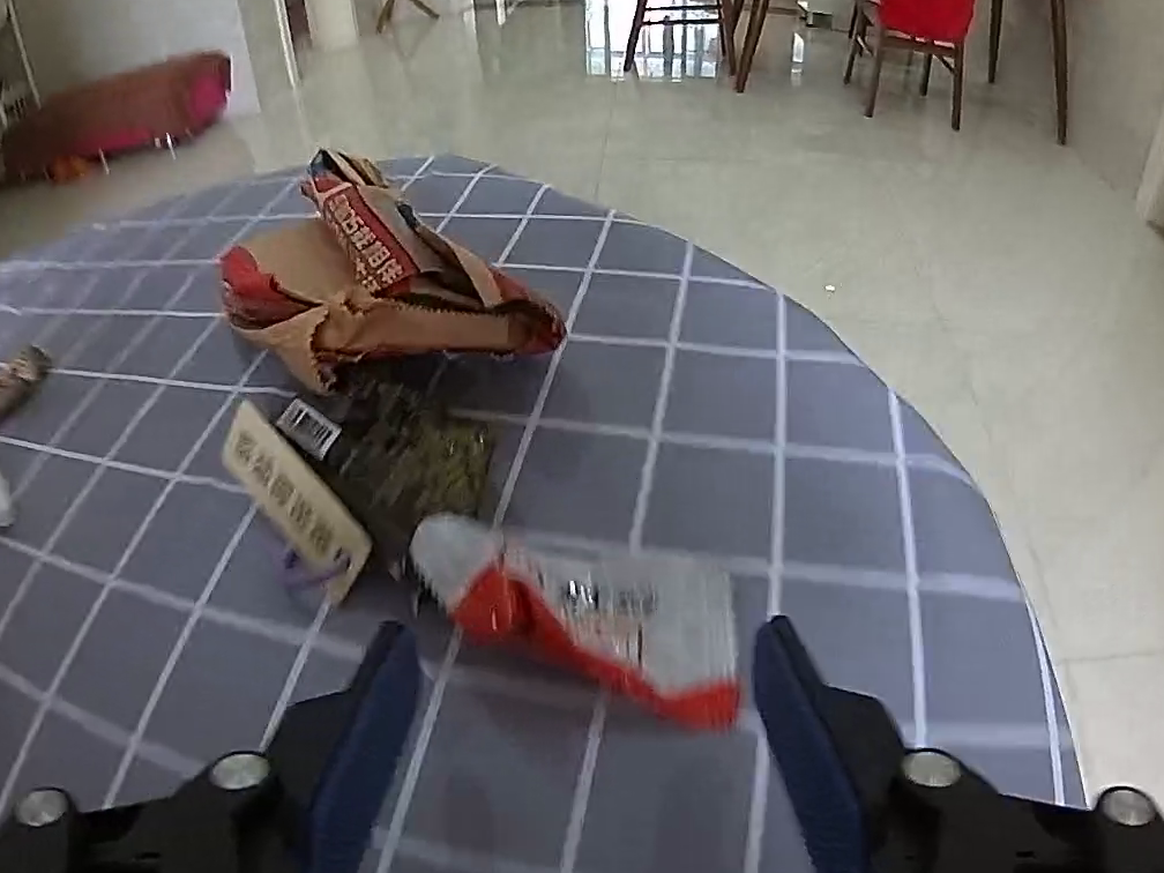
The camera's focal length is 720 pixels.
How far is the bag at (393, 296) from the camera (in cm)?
18.9
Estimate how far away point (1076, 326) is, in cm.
141.9
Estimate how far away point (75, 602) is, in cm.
15.3
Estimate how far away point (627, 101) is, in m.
2.393
